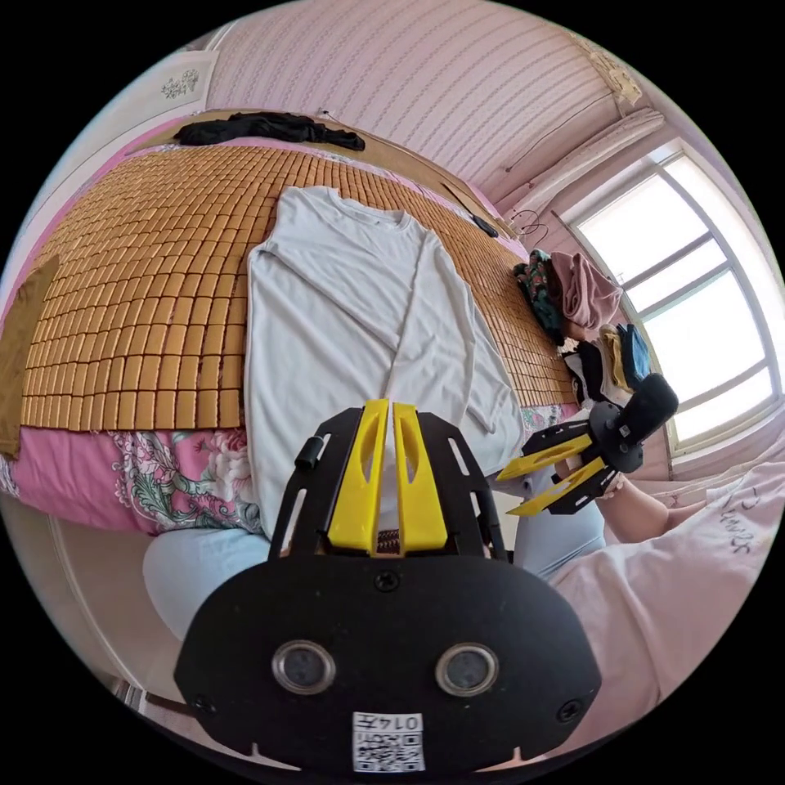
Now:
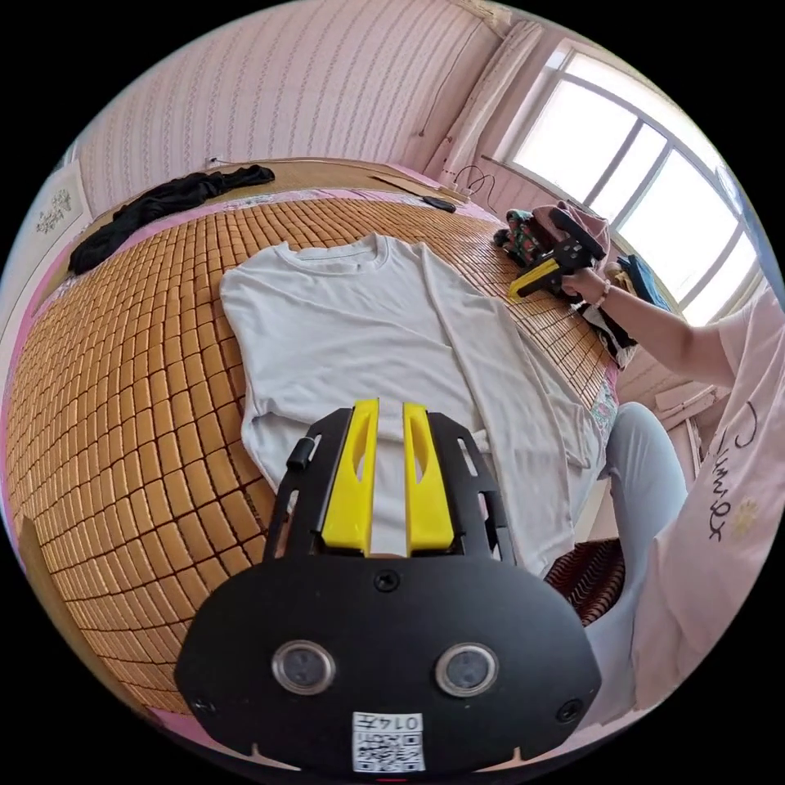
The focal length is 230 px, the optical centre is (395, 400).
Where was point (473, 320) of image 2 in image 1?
[442, 289]
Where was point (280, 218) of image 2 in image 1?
[349, 177]
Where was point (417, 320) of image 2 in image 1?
[398, 266]
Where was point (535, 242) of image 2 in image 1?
[544, 280]
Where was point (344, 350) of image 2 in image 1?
[335, 252]
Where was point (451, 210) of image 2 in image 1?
[492, 235]
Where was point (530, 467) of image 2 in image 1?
[427, 383]
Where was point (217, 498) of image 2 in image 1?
[214, 275]
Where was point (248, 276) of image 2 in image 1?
[303, 195]
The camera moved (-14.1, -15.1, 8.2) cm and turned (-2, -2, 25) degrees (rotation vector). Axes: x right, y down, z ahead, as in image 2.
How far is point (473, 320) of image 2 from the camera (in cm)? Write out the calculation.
Match in image 1: (442, 289)
Lens distortion: too large to triangulate
Depth by eye ≈ 39.5 cm
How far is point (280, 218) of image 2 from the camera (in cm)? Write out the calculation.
Match in image 1: (349, 177)
Lens distortion: too large to triangulate
Depth by eye ≈ 42.1 cm
